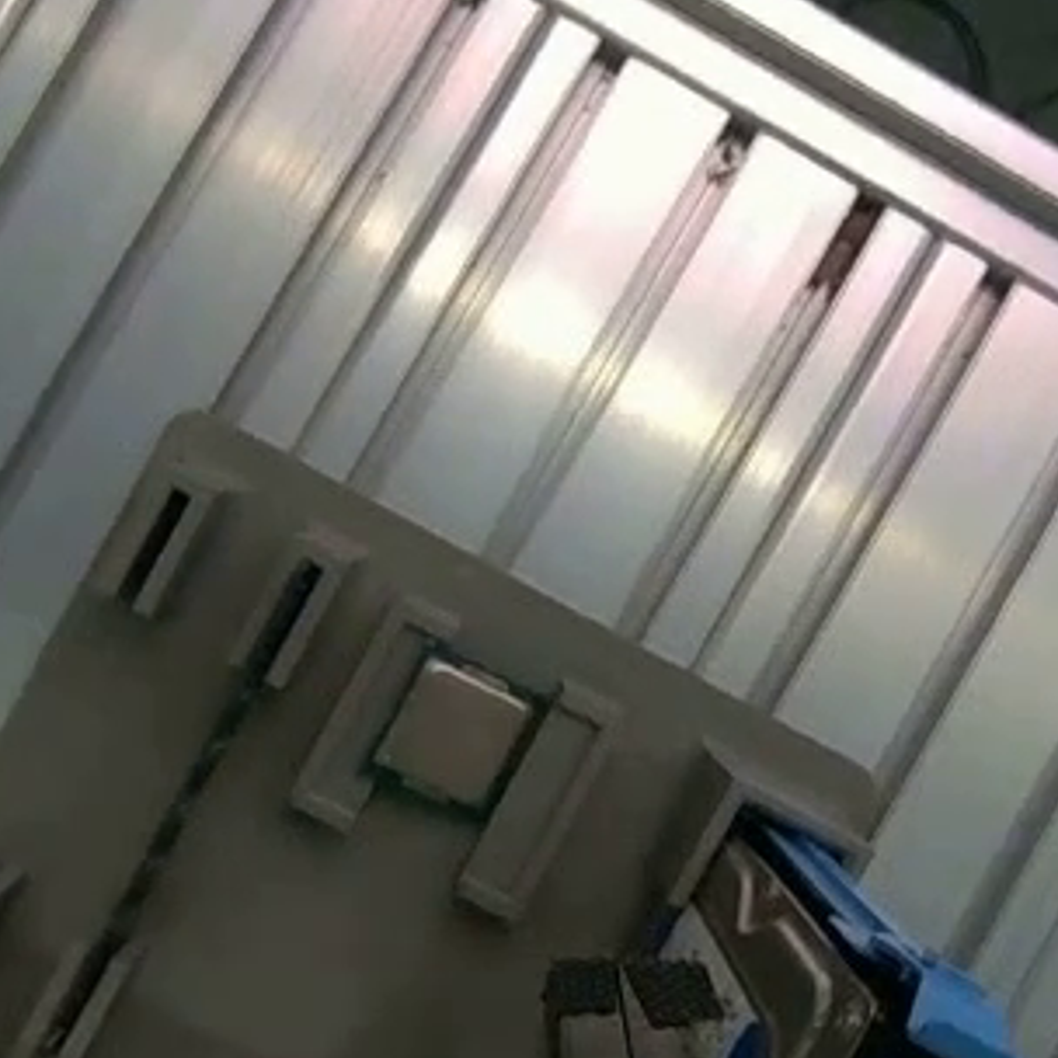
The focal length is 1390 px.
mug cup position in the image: No mug cup in view.
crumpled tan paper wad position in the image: Not in view.
